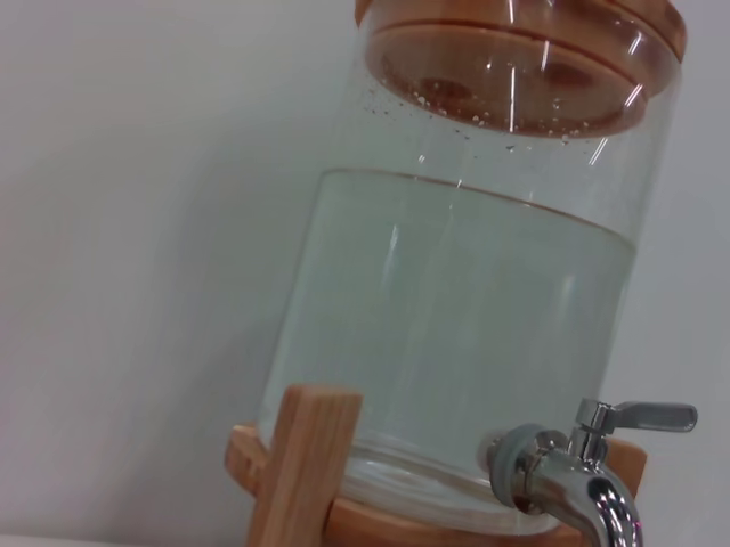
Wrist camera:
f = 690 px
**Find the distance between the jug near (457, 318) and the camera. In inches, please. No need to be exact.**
11

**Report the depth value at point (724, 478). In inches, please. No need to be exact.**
26

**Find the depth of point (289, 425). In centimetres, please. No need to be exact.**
23

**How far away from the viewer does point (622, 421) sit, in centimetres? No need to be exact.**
25

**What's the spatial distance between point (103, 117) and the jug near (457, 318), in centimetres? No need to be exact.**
25

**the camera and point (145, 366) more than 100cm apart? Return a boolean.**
false

